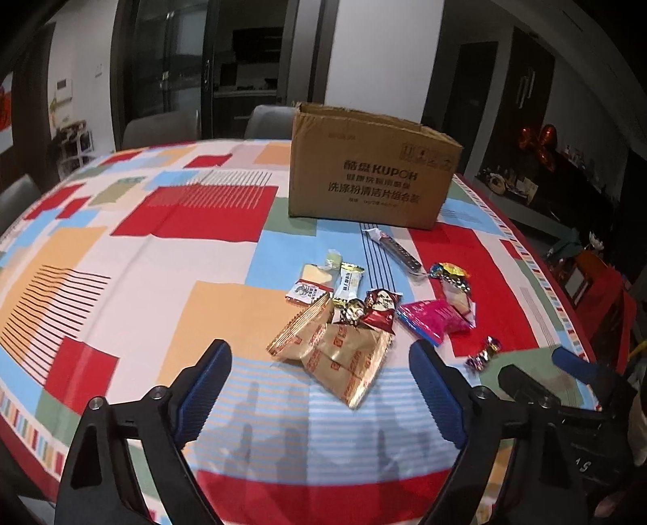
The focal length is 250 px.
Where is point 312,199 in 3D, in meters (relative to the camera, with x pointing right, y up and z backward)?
(-0.011, 0.104, -0.333)

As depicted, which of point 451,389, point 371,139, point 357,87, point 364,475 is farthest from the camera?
point 357,87

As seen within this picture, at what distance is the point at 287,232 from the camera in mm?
326

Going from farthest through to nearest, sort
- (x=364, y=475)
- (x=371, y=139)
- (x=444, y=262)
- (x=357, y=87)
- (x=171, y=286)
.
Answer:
(x=357, y=87), (x=444, y=262), (x=371, y=139), (x=171, y=286), (x=364, y=475)

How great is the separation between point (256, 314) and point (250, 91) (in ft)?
11.504

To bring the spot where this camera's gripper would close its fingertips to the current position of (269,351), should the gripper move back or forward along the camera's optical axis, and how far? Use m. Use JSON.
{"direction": "forward", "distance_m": 0.052}

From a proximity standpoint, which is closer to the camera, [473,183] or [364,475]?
[364,475]

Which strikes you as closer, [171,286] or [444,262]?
[171,286]

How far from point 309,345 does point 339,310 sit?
0.241 ft

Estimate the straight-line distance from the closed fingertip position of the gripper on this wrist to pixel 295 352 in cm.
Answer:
5.5

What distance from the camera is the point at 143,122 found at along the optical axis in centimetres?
63.8

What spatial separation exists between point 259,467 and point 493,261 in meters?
0.429

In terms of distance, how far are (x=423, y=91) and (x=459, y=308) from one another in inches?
58.42

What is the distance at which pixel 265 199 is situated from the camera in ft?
1.272

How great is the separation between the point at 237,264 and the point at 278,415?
17.2 cm

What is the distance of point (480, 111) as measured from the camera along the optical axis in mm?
1905

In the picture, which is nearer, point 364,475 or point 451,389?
point 451,389

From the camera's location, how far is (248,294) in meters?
0.242

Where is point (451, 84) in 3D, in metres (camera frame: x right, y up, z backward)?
(1.843, 2.690, -2.362)

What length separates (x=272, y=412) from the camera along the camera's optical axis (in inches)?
6.42

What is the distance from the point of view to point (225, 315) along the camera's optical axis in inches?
8.66

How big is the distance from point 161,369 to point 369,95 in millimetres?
1544

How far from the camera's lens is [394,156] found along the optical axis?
28.7 centimetres

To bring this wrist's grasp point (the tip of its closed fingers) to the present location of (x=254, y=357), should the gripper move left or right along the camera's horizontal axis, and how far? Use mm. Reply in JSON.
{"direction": "left", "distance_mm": 55}

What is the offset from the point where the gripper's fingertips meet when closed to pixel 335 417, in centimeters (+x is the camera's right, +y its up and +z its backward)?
(1.2, -7.3, -3.5)

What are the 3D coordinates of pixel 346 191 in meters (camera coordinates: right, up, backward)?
(0.036, 0.114, -0.325)

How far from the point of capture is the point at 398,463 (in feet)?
0.457
